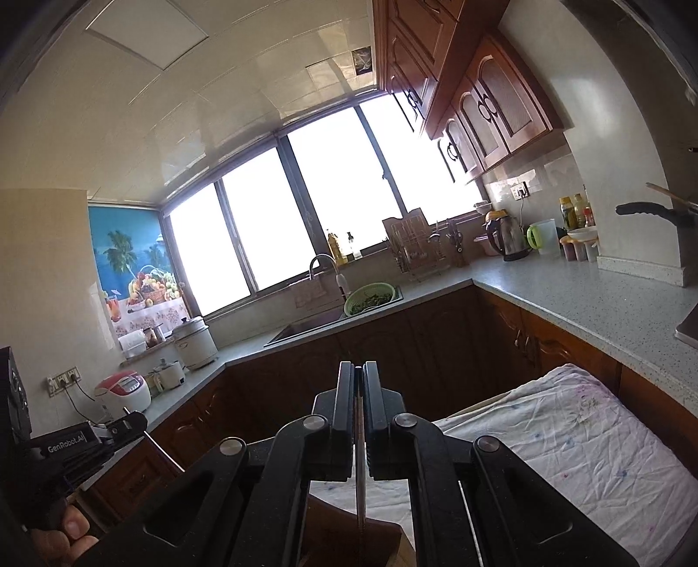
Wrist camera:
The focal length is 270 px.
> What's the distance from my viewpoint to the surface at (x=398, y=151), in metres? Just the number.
1.81
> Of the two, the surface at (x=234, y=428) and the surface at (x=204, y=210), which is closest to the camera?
surface at (x=234, y=428)
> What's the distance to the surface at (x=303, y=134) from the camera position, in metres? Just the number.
1.85
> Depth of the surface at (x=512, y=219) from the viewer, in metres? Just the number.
1.16
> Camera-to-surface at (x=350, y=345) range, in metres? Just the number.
1.31
